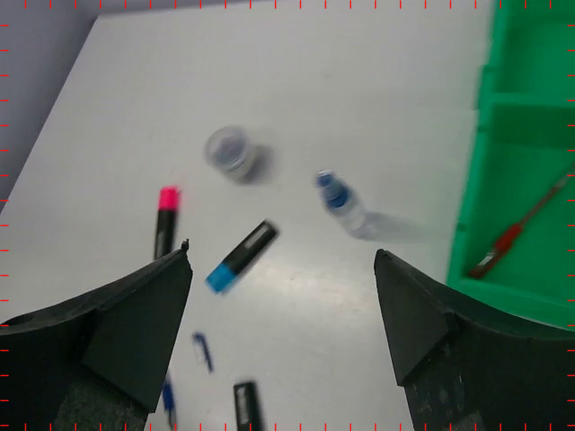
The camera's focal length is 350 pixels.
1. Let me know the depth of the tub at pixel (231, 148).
Maybe 16.8 inches.
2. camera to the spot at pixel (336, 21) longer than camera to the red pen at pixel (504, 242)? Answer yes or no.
yes
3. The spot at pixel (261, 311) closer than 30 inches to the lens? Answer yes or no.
yes
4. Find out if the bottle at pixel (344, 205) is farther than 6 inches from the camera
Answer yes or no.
yes
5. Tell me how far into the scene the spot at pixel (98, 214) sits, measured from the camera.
I'd estimate 21.8 inches.
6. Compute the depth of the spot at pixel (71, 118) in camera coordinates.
It's roughly 26.0 inches from the lens.
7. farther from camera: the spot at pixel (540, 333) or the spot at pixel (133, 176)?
The spot at pixel (133, 176).
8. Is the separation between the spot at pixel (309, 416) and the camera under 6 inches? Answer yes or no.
no
